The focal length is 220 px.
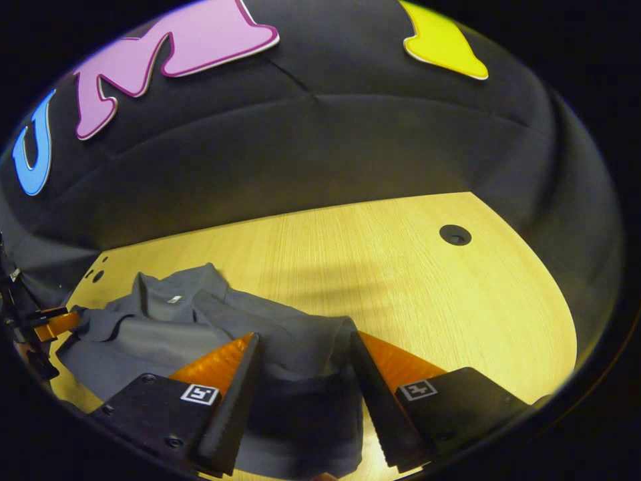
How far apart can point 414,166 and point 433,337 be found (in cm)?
29.3

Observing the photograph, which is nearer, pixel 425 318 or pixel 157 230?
pixel 425 318

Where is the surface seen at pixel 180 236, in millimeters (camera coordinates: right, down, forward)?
(-291, -12, 379)

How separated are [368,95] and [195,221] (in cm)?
38.2

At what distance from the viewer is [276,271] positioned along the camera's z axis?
0.277 meters

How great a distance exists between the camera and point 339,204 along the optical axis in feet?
1.261

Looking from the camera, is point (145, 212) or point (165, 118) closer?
point (165, 118)

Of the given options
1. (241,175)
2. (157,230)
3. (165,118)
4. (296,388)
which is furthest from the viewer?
(157,230)

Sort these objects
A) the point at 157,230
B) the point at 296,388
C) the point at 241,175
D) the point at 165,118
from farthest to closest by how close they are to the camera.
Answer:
the point at 157,230, the point at 241,175, the point at 165,118, the point at 296,388

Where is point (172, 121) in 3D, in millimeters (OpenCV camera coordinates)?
(-191, -186, 191)

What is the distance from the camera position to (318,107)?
225mm

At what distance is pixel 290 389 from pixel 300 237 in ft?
0.799

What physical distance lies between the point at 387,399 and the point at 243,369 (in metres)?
0.073

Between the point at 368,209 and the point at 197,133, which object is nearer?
the point at 197,133

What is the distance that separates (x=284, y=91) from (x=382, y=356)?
30.5 centimetres

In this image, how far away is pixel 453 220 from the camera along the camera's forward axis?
310mm

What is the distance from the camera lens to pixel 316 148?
0.278 m

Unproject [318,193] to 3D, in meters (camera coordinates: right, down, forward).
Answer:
(-0.003, -0.090, 0.353)

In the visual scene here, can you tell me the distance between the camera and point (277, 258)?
0.972ft

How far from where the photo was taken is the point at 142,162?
0.225 metres

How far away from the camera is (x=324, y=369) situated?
0.130 m

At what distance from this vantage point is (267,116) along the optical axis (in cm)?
22.5

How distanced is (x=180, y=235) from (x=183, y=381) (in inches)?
15.89
